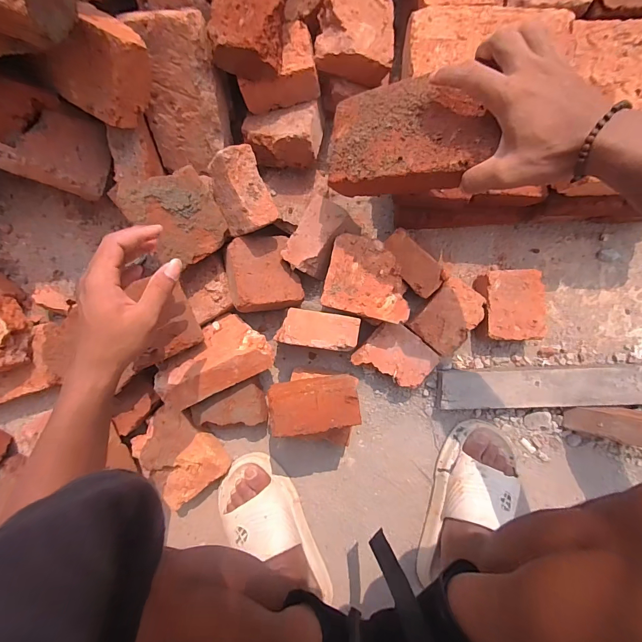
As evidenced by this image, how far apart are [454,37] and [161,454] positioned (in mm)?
677

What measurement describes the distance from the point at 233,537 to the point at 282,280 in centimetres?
38.8

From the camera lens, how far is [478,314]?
52.9 cm

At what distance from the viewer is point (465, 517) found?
503 mm

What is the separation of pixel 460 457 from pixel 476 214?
1.193 feet

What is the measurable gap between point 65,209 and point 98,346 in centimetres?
40.8

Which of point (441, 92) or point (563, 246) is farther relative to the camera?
point (563, 246)

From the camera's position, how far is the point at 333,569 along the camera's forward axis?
56.9 cm

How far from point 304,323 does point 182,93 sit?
339mm

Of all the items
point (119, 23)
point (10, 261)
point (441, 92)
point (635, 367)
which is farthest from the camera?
point (10, 261)

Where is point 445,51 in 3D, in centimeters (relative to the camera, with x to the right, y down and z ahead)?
(14.5, -31.4, 42.0)

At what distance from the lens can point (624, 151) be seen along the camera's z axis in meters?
0.259

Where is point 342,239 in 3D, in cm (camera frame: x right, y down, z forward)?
(2.9, -11.0, 48.6)

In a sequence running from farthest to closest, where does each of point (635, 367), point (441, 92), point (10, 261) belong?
point (10, 261), point (635, 367), point (441, 92)

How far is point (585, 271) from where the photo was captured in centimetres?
57.3

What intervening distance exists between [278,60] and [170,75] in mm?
137

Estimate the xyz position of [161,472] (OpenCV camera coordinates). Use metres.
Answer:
(-0.243, 0.232, 0.549)

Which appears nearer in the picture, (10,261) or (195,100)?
(195,100)

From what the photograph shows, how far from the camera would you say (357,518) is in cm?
57.9

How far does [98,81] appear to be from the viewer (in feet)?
1.357

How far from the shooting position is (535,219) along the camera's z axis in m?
0.521

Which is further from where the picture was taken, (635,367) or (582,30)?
(635,367)

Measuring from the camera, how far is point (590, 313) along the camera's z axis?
1.865 feet
